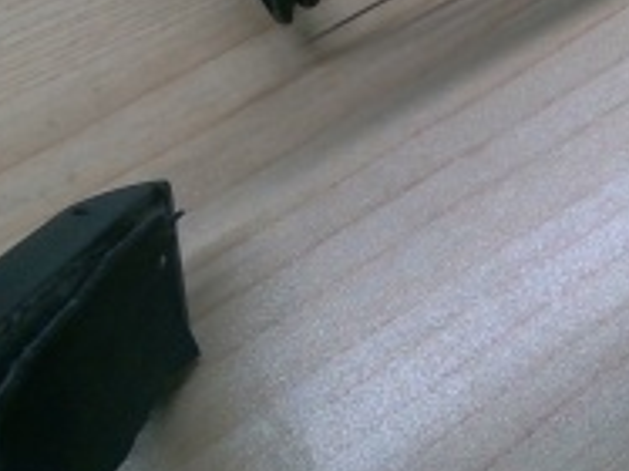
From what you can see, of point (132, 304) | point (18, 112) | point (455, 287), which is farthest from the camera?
point (18, 112)

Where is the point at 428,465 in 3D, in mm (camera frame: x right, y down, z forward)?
(14, 28, 92)

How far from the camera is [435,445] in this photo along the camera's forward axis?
0.092 meters

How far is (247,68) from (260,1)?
0.045ft

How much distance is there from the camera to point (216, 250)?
0.108 metres

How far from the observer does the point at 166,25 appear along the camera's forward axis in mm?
125

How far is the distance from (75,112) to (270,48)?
0.104ft

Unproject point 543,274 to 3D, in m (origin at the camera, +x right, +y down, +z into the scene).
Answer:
(0.031, 0.005, 0.098)

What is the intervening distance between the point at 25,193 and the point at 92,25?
3.1 cm

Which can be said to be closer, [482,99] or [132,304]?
[132,304]

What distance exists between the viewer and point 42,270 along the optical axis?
69 mm

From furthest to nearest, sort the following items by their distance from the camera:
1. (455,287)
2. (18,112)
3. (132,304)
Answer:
1. (18,112)
2. (455,287)
3. (132,304)

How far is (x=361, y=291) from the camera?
102 millimetres

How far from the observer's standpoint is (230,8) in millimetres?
124

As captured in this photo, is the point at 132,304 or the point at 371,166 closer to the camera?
the point at 132,304

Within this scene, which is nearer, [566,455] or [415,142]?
[566,455]

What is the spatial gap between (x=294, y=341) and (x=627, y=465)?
0.045 meters

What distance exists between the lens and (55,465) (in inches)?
2.70

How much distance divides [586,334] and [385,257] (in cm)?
2.9

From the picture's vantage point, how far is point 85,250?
73 mm

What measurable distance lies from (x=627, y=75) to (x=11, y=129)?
0.096 meters

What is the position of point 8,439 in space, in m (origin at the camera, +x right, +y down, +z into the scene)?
(-0.023, 0.015, 0.062)

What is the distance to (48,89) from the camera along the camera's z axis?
124mm
